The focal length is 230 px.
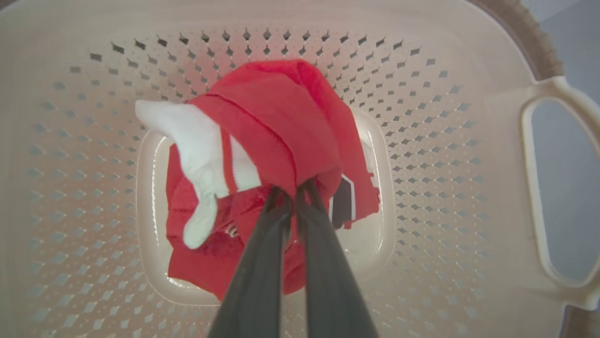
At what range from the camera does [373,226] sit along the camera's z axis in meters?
0.25

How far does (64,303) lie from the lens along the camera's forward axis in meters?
0.13

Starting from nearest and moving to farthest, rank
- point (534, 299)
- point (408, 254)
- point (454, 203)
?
point (534, 299), point (454, 203), point (408, 254)

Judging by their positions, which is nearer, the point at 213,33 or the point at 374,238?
the point at 213,33

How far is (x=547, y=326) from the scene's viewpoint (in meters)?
0.11

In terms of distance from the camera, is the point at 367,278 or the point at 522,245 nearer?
the point at 522,245

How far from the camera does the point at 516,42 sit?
12.1 cm

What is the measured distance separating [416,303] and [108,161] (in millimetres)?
277

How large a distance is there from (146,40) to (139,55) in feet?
0.05

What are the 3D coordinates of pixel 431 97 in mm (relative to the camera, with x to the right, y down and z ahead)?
(105, -52, 180)

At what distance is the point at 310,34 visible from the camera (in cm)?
15.2

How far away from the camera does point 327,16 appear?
138 mm

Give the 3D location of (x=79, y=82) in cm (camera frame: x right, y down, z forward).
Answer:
(-13.9, -5.2, 14.0)

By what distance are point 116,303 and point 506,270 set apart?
0.881ft

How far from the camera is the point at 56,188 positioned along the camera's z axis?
0.459ft

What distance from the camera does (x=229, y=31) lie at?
14.5cm

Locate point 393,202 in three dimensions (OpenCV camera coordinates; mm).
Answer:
(101, 41, 245)

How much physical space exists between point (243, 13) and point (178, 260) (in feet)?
0.66

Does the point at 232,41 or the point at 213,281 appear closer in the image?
the point at 232,41

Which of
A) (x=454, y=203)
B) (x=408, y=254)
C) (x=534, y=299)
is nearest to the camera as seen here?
(x=534, y=299)

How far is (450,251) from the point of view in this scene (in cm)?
18.0

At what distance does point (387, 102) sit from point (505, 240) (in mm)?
137

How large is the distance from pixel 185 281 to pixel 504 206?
10.45 inches
